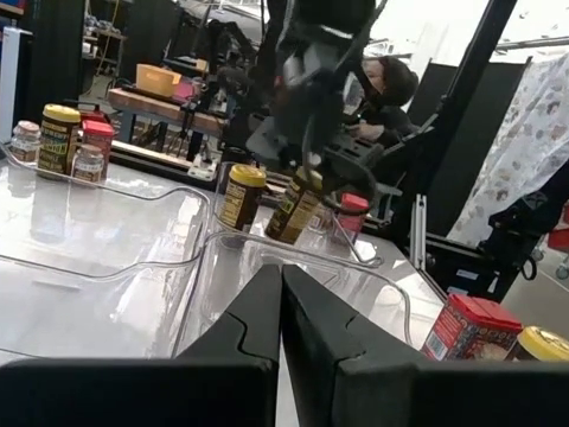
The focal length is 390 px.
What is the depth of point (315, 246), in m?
0.65
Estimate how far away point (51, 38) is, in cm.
296.6
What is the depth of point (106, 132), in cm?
61.9
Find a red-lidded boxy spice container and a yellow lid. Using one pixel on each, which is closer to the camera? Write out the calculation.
Red-lidded boxy spice container: pixel (475, 330), depth ≈ 37.4 cm
Yellow lid: pixel (249, 176), depth ≈ 49.4 cm
Compare the depths: 37.4 < 49.4
Closer to the camera: red-lidded boxy spice container
